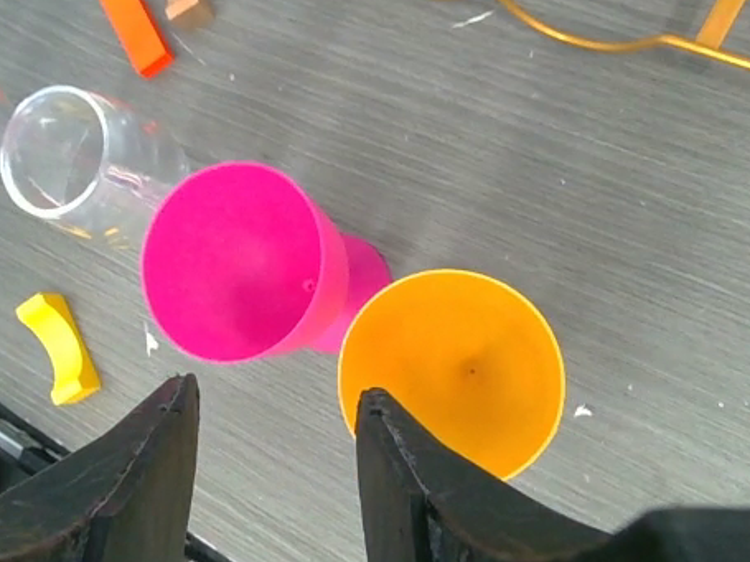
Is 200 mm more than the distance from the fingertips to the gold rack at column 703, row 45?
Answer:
No
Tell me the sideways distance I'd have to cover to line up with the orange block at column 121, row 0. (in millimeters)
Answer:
left 115
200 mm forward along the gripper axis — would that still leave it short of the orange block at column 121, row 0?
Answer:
Yes
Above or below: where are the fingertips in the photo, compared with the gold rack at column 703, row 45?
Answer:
Below
